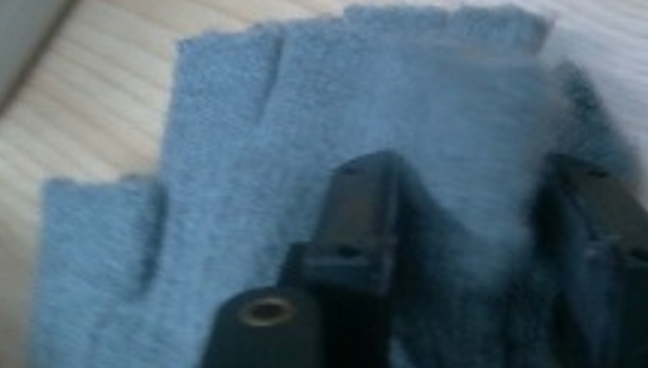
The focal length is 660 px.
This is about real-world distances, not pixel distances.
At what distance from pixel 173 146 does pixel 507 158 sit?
0.075 meters

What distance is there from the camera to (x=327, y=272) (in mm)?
72

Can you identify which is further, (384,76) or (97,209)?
(97,209)

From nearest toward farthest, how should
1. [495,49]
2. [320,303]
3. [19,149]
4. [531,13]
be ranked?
[320,303], [495,49], [531,13], [19,149]

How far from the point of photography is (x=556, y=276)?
0.086 metres

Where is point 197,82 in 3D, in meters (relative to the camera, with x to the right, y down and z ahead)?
(-0.025, -0.021, 0.137)

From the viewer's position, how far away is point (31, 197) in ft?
0.582

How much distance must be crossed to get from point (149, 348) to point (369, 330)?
58 mm

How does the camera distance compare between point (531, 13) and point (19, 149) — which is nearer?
point (531, 13)

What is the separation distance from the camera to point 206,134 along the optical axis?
13.2 cm

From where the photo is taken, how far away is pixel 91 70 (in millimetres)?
182

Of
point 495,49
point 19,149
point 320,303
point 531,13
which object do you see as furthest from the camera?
point 19,149

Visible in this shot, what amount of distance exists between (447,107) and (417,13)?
0.036 m

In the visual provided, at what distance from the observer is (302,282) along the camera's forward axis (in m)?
0.075

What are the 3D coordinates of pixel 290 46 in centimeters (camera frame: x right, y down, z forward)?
(-0.6, -2.7, 13.0)

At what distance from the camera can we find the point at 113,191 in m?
0.132

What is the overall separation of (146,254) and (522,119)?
0.240ft

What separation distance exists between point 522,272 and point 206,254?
0.183 ft

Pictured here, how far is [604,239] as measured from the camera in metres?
0.071

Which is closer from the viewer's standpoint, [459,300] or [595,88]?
[459,300]

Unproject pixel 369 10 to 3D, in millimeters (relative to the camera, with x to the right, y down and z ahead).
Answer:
(10, -35, 132)

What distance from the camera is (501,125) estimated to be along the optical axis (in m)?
0.086
